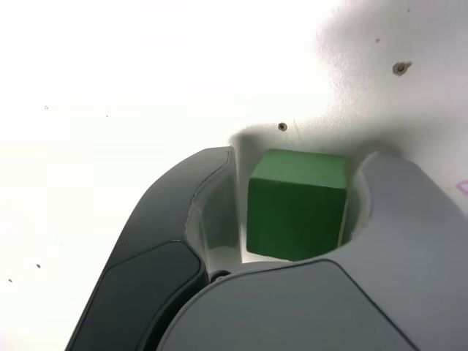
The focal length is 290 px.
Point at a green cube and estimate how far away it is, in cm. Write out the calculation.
Pixel: (296, 205)
Endpoints: (248, 201), (343, 211)
Span in the image = sqrt((343 - 248)^2 + (211 - 201)^2) = 96 px
Real span: about 3.8 cm
Distance from the camera = focal length * real span / span in the image = 290 * 3.8 / 96 = 11.5 cm
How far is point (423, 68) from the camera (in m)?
0.12
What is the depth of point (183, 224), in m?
0.08
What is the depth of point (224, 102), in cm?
15.1
